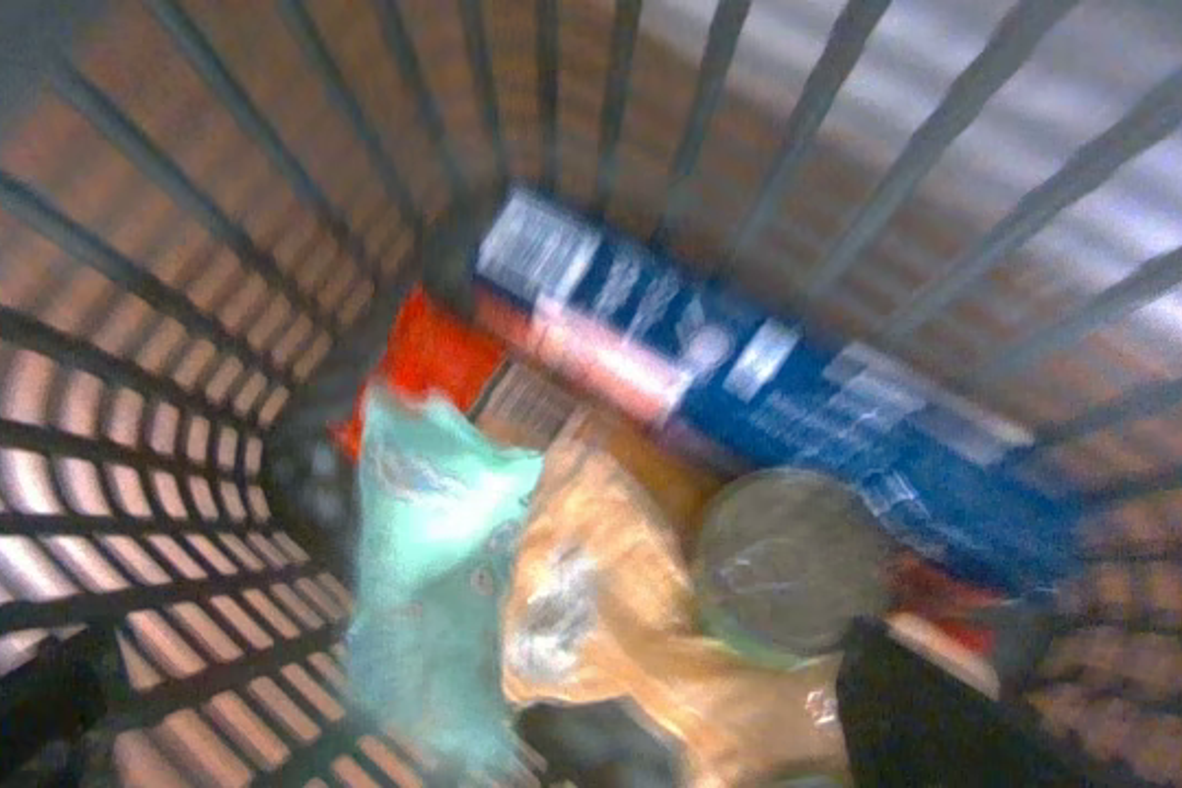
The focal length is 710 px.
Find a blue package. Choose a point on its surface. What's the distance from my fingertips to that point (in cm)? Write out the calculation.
Where the fingertips would meet: at (484, 652), depth ≈ 9.5 cm
Blue package: at (719, 371), depth ≈ 29.9 cm
Forward = object depth - fingertip depth = 29.9 - 9.5 = 20.4 cm
Right of the fingertips ≈ 9.8 cm
Down from the fingertips ≈ -4.4 cm
Straight-line distance = sqrt(forward^2 + right^2 + down^2) = sqrt(20.4^2 + 9.8^2 + (-4.4)^2) = 23.1 cm
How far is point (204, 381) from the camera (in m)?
0.303
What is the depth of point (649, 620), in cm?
29.6
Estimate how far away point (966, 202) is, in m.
0.231
